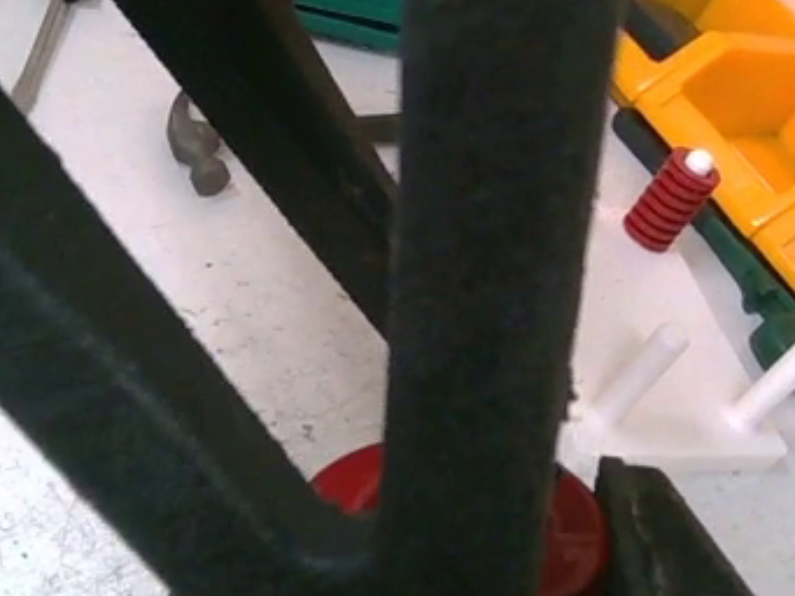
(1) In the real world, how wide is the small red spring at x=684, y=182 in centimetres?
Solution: 2.8
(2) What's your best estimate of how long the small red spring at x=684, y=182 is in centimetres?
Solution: 6.1
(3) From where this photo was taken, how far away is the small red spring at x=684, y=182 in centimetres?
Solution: 45.7
